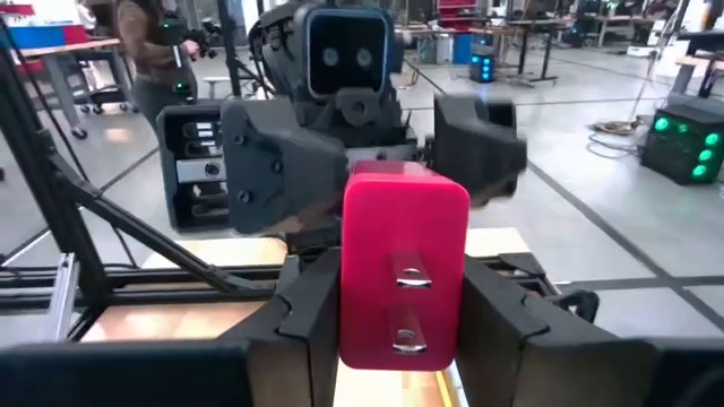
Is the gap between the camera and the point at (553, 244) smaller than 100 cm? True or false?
False

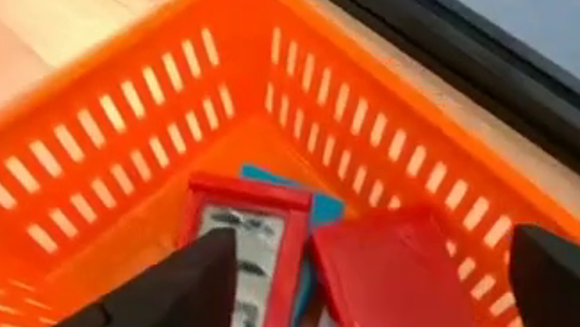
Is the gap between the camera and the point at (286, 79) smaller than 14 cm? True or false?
False

